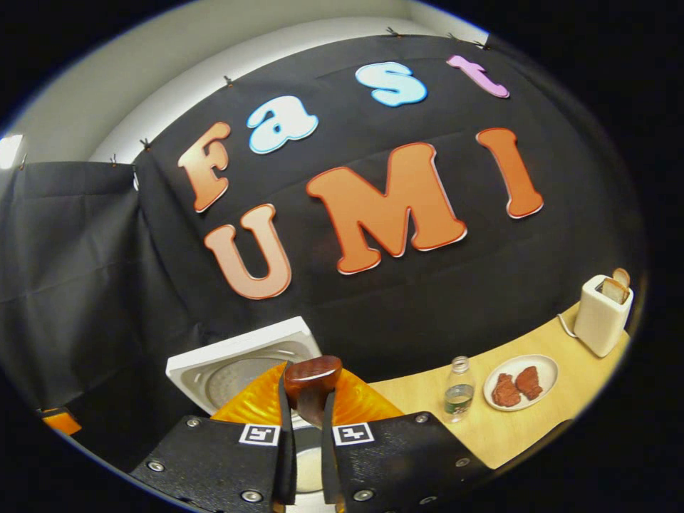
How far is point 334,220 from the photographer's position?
0.61m

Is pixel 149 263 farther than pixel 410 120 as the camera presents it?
Yes

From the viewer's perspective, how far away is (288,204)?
24.62 inches

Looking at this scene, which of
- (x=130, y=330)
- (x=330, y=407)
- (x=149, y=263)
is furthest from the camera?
(x=149, y=263)

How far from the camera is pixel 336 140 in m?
0.57

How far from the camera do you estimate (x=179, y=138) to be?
0.65 meters

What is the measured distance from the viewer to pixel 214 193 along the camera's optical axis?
2.165 feet

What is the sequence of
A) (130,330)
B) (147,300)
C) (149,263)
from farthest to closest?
(149,263)
(147,300)
(130,330)

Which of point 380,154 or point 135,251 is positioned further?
point 135,251

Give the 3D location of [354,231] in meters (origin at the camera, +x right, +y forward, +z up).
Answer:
(0.035, 0.606, 0.074)

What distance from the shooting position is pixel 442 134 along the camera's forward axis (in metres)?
0.52

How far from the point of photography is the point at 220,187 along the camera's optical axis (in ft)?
2.14

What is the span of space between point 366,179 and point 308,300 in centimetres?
43.3

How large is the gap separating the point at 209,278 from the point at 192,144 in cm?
61.9

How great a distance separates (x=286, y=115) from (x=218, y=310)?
2.779ft

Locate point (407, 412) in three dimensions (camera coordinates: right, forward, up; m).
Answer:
(0.187, 0.424, -0.431)

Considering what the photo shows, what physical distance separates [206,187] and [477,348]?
3.710 feet

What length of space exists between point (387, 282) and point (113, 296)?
3.029 ft

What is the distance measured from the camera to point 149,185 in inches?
27.47

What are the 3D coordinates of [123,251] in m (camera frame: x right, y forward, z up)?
(-0.837, 0.576, 0.031)

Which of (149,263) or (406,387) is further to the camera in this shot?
(149,263)

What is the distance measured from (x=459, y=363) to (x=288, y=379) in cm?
34.1

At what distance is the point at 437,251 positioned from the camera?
1.921 feet
